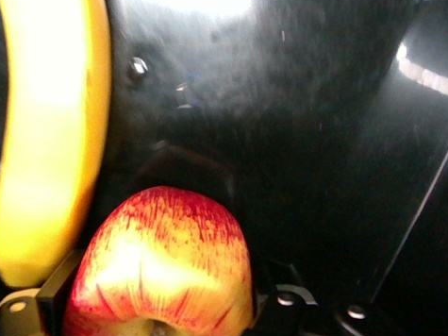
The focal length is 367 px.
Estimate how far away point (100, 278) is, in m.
0.110
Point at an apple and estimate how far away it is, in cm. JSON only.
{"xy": [160, 273], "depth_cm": 10.8}
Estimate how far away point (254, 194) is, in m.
0.177
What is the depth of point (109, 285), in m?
0.108
